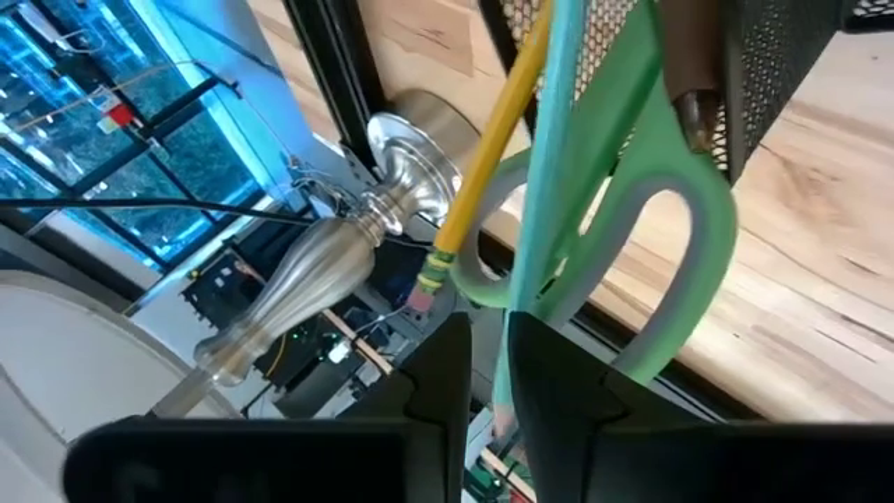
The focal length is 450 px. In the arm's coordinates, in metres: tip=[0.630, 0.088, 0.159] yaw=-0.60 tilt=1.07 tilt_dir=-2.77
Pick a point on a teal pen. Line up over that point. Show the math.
Teal pen: at (528, 266)
Going straight down, the gripper lands at: (536, 291)
Error right in the image ≈ -0.005 m
Error up in the image ≈ 0.004 m
Image right, in the arm's axes = (cos(yaw), sin(yaw)) = (cos(-0.60), sin(-0.60)) = (0.825, -0.565)
Image up, in the arm's axes = (-sin(yaw), cos(yaw)) = (0.565, 0.825)
Move = error right · image right + error up · image up = -0.005 · (0.825, -0.565) + 0.004 · (0.565, 0.825) = (-0.002, 0.006) m
New position = tip + move = (0.630, 0.088) + (-0.002, 0.006) = (0.628, 0.094) m
Distance to move = √((-0.002)² + 0.006²) = 0.006 m
Lined up before the move (within 0.02 m)? 0.006 < 0.02, so yes
